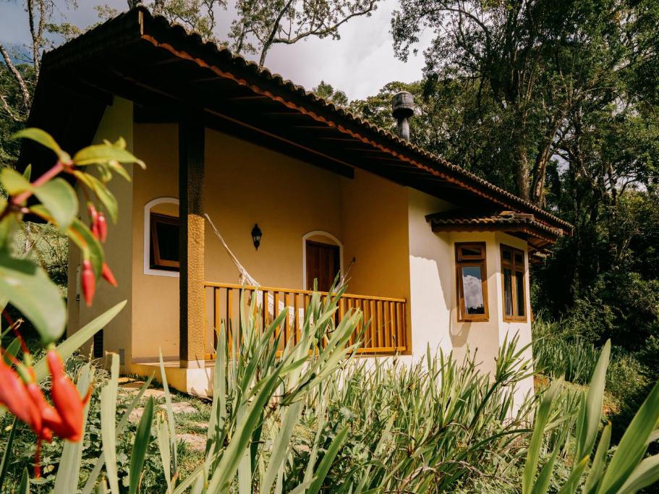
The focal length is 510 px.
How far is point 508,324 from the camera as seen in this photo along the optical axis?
874 cm

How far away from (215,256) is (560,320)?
13.4m

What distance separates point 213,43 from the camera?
4.36 metres

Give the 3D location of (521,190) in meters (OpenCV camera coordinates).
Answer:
(6.74, -1.98, 18.03)

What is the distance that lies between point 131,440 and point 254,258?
5.20 m

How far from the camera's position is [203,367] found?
209 inches

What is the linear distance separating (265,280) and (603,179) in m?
15.7

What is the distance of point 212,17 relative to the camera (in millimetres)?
20388

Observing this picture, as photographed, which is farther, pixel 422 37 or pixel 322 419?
pixel 422 37

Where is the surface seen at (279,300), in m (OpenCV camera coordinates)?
(-0.73, 0.79, 7.52)

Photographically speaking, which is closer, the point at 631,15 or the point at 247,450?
the point at 247,450

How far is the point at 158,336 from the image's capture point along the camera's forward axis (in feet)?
22.7

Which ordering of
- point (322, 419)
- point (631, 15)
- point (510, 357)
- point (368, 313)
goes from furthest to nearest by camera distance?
1. point (631, 15)
2. point (368, 313)
3. point (510, 357)
4. point (322, 419)

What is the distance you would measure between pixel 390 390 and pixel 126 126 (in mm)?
5710

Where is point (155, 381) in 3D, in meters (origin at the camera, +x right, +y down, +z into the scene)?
(-1.83, 1.41, 5.35)

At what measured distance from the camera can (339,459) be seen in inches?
70.2

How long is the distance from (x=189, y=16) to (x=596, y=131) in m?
15.7

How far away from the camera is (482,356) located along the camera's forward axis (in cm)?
905

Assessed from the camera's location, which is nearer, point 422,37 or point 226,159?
point 226,159

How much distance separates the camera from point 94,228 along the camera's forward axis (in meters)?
0.41

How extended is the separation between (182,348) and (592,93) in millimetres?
17522

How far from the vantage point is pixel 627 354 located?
15.3m

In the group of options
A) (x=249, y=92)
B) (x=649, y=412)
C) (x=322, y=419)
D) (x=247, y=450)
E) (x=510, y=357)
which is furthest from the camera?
(x=249, y=92)
